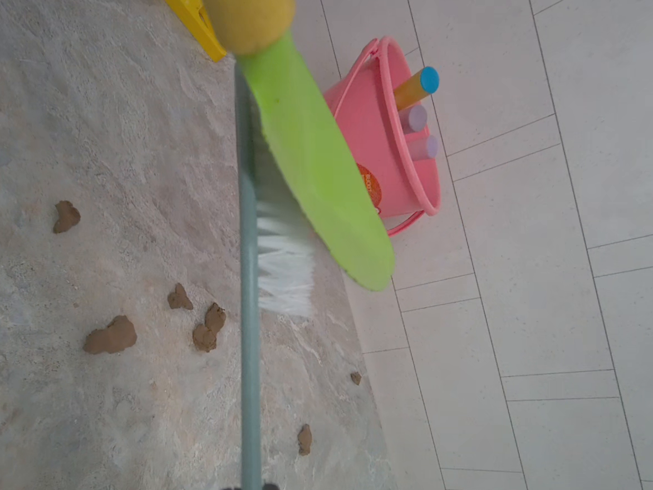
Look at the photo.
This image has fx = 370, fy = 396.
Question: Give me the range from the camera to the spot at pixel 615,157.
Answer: approx. 0.571m

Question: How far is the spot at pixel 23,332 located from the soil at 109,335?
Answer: approx. 0.058m

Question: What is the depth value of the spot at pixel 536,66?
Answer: approx. 0.588m

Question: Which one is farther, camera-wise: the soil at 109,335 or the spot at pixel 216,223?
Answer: the spot at pixel 216,223

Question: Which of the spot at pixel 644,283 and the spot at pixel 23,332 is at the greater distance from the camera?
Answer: the spot at pixel 644,283

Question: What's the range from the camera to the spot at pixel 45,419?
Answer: approx. 0.195m

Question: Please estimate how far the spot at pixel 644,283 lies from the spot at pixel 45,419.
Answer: approx. 0.686m

